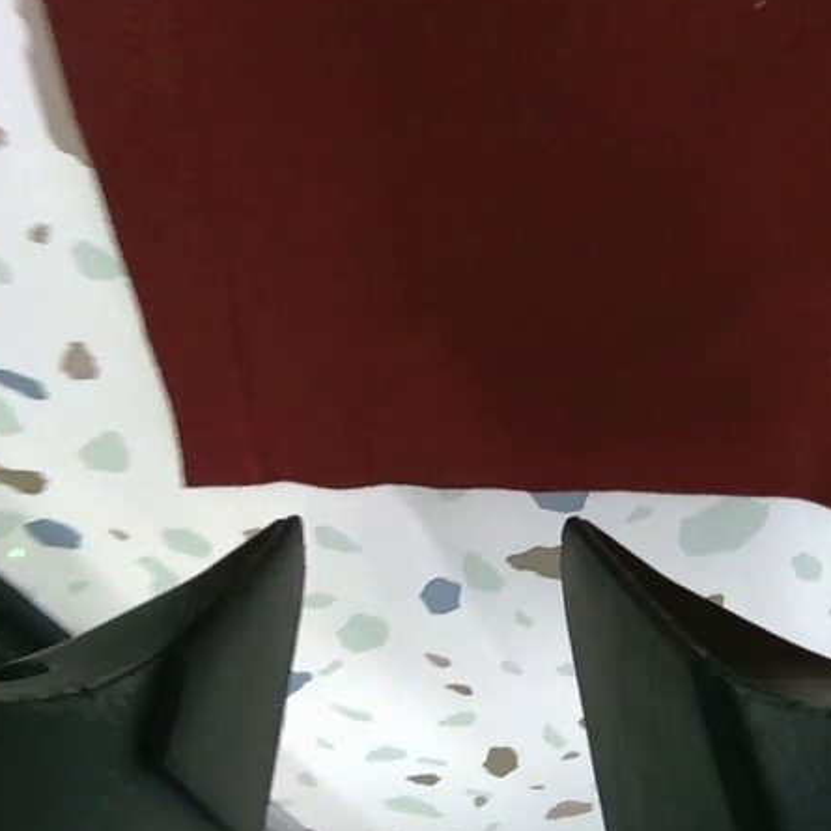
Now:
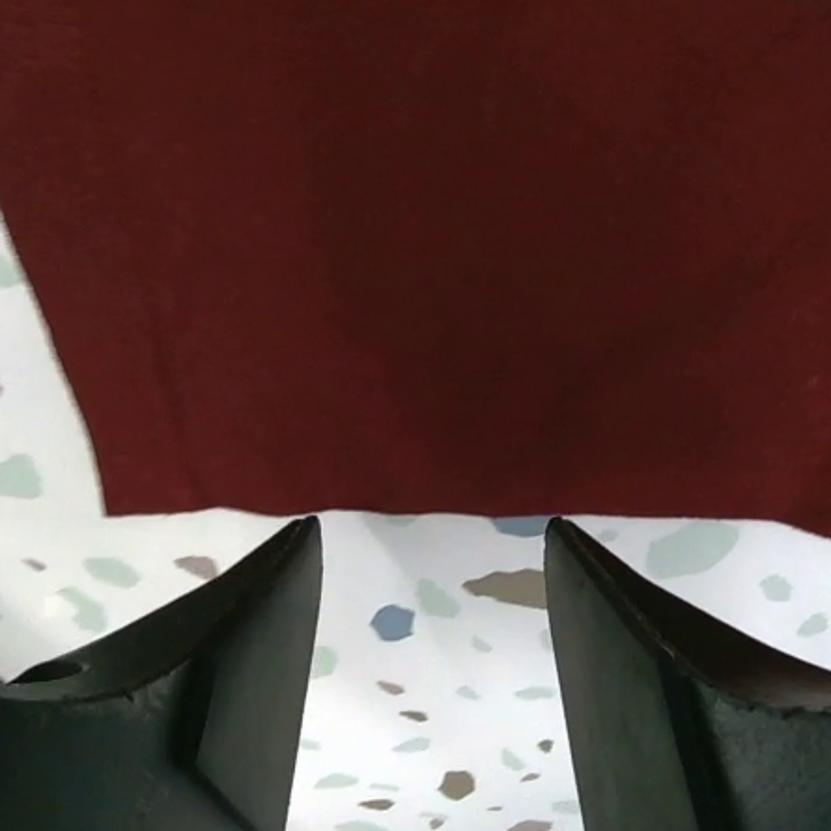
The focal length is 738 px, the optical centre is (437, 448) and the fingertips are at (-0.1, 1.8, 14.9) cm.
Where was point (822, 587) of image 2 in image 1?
out of view
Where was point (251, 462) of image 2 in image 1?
[314, 438]
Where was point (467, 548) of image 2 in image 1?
[511, 522]
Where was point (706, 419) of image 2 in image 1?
[731, 398]
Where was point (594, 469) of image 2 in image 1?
[627, 447]
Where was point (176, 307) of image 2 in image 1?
[252, 296]
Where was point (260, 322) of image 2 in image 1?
[324, 310]
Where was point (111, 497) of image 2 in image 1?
[189, 471]
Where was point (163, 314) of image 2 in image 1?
[241, 303]
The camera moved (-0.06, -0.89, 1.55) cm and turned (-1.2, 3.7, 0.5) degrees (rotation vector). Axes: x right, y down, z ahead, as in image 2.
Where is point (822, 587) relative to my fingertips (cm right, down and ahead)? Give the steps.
In image 1: out of view, so can't triangulate
Depth by eye ≈ 18.6 cm
Right of the camera = (x - centre x) × depth / focal length = (822 - 437) × 18.6 / 738 = 9.7 cm
Down from the camera = (y - centre y) × depth / focal length = (587 - 448) × 18.6 / 738 = 3.5 cm
From the fingertips = (right, down, depth) - fingertips = (9.7, 3.5, 18.6) - (-0.1, 1.8, 14.9) = (9.8, 1.7, 3.7) cm
If I closed now, would that point be between the fingertips? no
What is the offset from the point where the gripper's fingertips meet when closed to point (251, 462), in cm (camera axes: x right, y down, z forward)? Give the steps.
In image 1: (314, 438)
Lens distortion: small
With the camera's turn undone = (314, 438) rotated by (1.2, -3.7, -0.5) degrees = (264, 424)
Shift in y = 424 - 462 = -38 px
Pixels from centre = 424 - 448 = -24 px
Depth = (focal length × move down - pixels from centre × move ahead) / shift = (738 × (-0.89) - (-24) × 1.55) / (-38) = (-656.82 - (-37.2)) / (-38) = -619.62 / (-38) = 16.3 cm
Right of the camera = (x - centre x) × depth / focal length = (251 - 437) × 16.3 / 738 = -4.1 cm
Down from the camera = (y - centre y) × depth / focal length = (462 - 448) × 16.3 / 738 = 0.3 cm
From the fingertips = (right, down, depth) - fingertips = (-4.1, 0.3, 16.3) - (-0.1, 1.8, 14.9) = (-4.0, -1.5, 1.4) cm
If I closed now, would that point be between the fingertips? no
